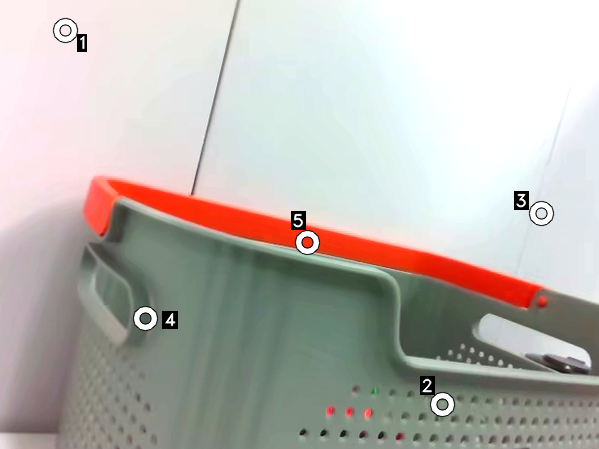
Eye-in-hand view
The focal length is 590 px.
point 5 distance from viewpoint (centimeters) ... 53
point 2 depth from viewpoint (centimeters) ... 28
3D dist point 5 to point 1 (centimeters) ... 25
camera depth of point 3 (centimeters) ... 69
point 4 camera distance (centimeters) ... 28
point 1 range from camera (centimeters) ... 42
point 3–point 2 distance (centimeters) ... 47
